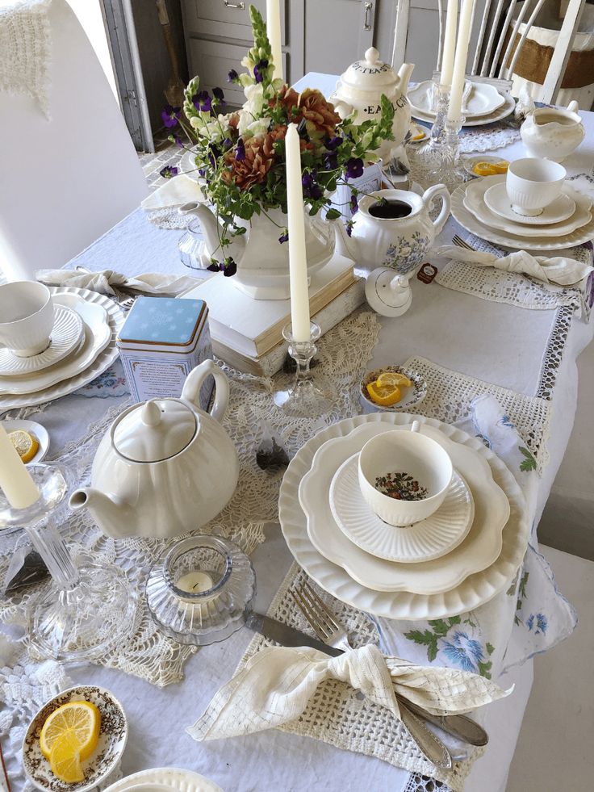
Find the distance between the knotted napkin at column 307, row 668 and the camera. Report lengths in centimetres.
87.7 centimetres
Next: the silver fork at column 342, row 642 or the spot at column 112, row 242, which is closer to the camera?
the silver fork at column 342, row 642
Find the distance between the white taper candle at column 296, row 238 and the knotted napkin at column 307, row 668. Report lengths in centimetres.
42.8 centimetres
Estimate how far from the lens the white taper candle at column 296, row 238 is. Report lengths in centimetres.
98.2 centimetres
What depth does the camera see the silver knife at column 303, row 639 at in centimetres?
90.8 centimetres
